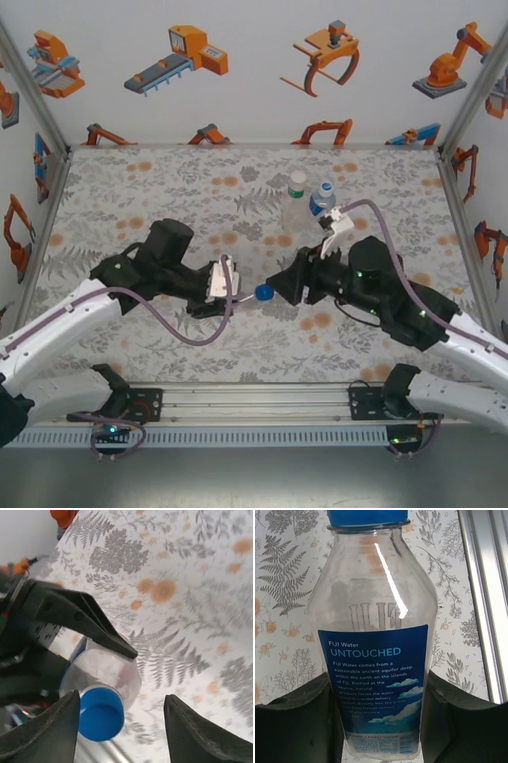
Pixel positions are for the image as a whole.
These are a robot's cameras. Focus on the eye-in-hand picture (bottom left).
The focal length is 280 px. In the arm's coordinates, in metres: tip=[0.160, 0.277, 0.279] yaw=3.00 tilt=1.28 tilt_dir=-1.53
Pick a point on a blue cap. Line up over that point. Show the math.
Blue cap: pixel (102, 714)
Spot straight below the gripper: (229, 738)
Gap right in the image ~ -0.018 m
Gap up in the image ~ -0.006 m, ignoring height (the point only appears above the landing spot because of the viewpoint)
Image right, in the arm's axes = (cos(yaw), sin(yaw)) = (cos(3.00), sin(3.00)) = (-0.990, 0.141)
Image up, in the arm's axes = (-sin(yaw), cos(yaw)) = (-0.141, -0.990)
Move = gap right * image right + gap up * image up = -0.018 * (-0.990, 0.141) + (-0.006) * (-0.141, -0.990) = (0.019, 0.003) m
Target = tip + move = (0.160, 0.277) + (0.019, 0.003) = (0.179, 0.280) m
Length of the move = sqrt(0.019**2 + 0.003**2) = 0.019 m
Lined up before moving (within 0.02 m)? 0.019 < 0.02, so yes
